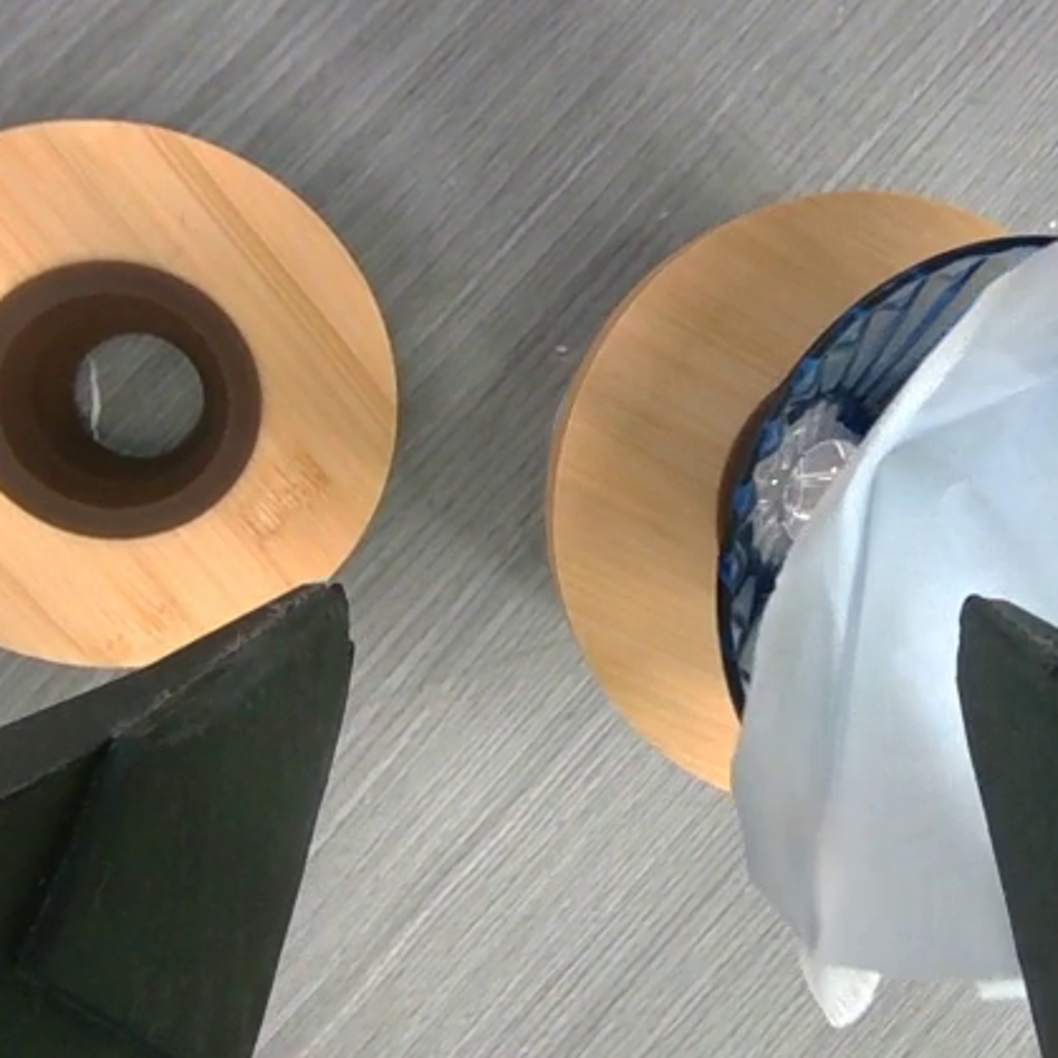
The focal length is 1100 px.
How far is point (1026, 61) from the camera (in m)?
0.31
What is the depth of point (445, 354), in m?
0.28
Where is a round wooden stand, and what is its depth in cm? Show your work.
Position in the image: (703, 342)
Endpoints: (601, 682), (843, 193)
Apparent size = sqrt((843 - 601)^2 + (682 - 193)^2) = 546 px
Actual size ≈ 10.0 cm
Distance = focal length * actual size / apparent size = 1100 * 10.0 / 546 = 20.1 cm
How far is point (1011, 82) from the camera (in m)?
0.31
